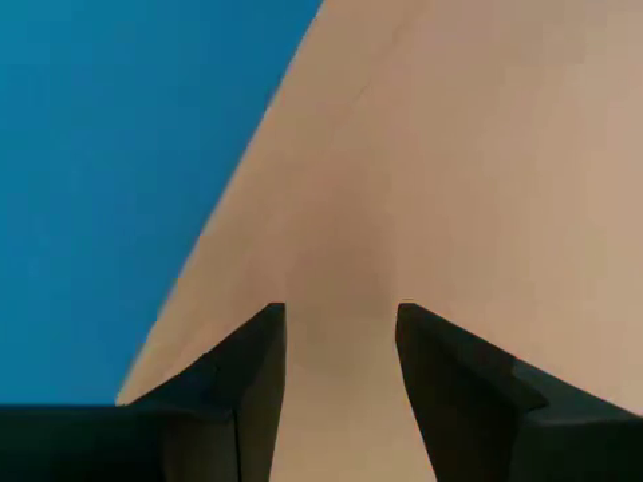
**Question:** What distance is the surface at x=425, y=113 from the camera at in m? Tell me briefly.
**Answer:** Close to 0.119 m.

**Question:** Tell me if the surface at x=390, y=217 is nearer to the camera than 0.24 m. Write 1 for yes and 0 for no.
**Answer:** 1

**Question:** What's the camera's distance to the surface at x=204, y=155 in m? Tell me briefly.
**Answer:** It's about 0.114 m away.

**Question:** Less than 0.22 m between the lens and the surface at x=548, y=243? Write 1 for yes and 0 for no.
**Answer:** 1

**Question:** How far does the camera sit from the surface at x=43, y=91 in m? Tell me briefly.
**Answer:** It's about 0.109 m away.

